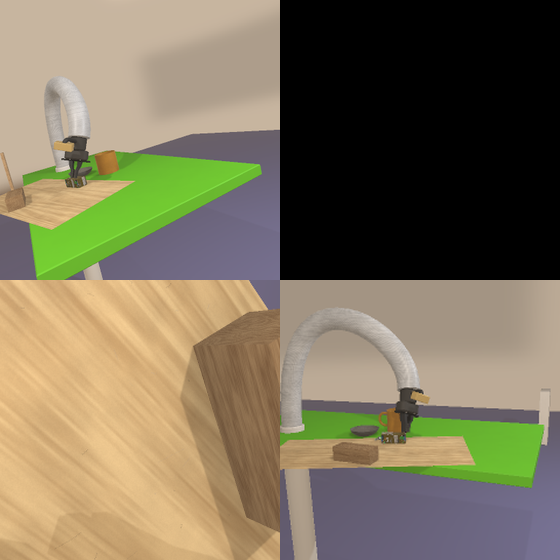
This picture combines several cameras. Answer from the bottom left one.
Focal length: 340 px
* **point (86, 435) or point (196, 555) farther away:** point (196, 555)
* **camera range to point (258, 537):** 0.271 m
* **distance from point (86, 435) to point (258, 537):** 0.153 m
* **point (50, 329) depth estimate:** 0.149 m
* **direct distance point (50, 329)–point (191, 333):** 0.086 m
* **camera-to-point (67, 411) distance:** 0.162 m
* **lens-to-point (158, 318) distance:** 0.188 m
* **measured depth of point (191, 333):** 0.205 m
